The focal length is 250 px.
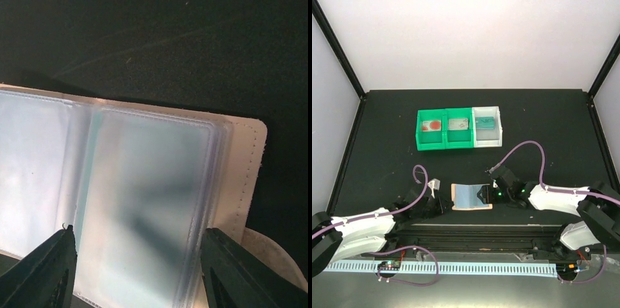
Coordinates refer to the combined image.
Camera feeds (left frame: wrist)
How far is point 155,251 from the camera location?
0.107 m

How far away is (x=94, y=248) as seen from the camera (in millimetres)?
120

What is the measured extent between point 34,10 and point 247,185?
161mm

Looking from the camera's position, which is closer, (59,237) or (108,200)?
(59,237)

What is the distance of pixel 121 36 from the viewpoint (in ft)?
0.408

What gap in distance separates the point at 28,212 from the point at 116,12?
116mm

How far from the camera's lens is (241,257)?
2.77 inches

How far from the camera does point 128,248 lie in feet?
0.368

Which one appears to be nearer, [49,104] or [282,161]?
[282,161]

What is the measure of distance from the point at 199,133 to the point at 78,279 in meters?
0.094

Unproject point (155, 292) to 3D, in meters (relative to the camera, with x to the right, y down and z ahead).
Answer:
(0.001, 0.059, 0.107)

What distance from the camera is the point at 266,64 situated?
97 millimetres

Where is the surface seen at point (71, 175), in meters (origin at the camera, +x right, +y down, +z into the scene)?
(-0.042, 0.011, 0.124)

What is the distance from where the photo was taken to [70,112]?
0.121 metres

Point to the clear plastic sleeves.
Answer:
(147,193)

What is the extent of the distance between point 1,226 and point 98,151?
80 mm

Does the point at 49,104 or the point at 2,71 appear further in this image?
the point at 2,71

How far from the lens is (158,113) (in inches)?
4.17
